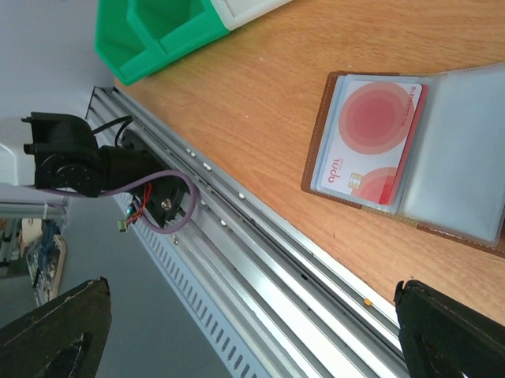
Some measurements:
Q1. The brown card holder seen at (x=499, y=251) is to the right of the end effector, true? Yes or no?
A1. Yes.

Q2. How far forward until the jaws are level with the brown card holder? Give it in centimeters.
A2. 6.6cm.

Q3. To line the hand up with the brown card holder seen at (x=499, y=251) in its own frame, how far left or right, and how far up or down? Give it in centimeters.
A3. Right by 13.5cm, down by 3.3cm.

